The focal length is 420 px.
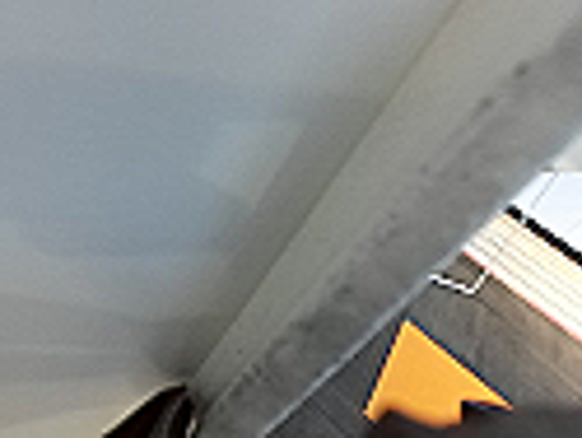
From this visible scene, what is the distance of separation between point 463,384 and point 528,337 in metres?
0.810

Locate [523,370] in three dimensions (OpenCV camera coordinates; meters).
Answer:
(1.132, 0.743, 2.147)

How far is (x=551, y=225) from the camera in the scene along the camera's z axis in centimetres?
358.7

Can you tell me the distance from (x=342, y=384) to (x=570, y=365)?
1648 millimetres

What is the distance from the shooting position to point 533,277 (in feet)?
9.836

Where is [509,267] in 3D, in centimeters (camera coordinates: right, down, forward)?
(144.7, 32.9, 293.7)

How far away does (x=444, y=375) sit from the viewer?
1.816 m

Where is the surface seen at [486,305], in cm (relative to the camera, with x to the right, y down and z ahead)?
(108.8, 48.5, 245.3)

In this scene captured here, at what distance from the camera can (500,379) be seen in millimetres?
1989

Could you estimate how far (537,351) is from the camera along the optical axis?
7.723 ft

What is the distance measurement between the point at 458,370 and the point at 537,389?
0.501m

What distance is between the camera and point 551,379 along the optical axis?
2224 mm

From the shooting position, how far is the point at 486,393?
1848mm

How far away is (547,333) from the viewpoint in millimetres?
2578

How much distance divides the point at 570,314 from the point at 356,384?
6.727 ft

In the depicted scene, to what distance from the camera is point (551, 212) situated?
359.2cm

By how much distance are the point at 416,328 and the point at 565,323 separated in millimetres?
1360

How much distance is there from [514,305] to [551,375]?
472 mm
